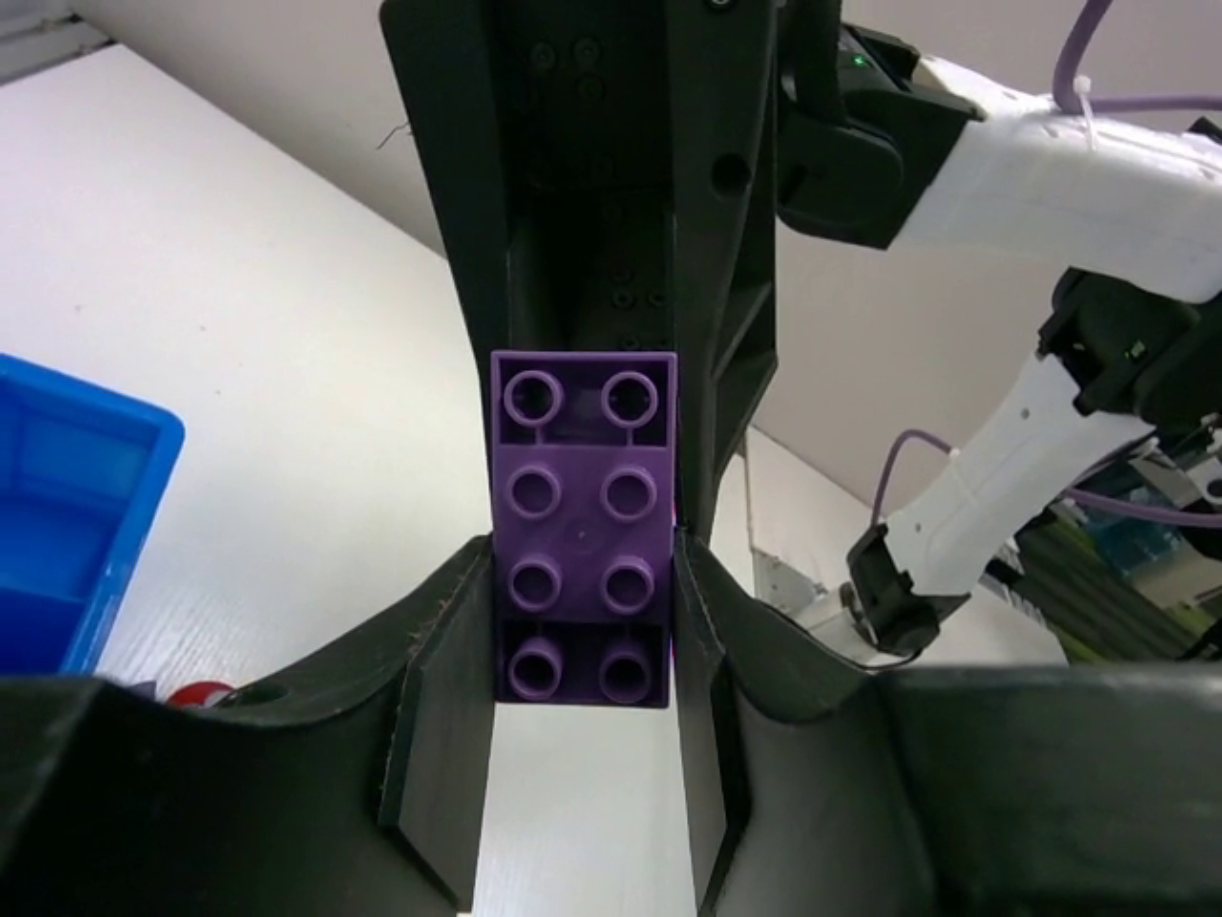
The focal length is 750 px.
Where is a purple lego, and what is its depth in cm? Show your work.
Location: (583, 421)
Opposite edges: (584, 354), (584, 703)
Span in pixels = 703 - 354 = 349 px
Actual span ≈ 5.9 cm
Depth = focal length × actual span / span in pixels = 750 × 5.9 / 349 = 12.7 cm
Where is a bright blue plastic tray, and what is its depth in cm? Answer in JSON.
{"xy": [86, 453], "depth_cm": 34.7}
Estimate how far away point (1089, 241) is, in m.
0.32
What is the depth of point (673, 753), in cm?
51.8
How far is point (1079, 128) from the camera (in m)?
0.29
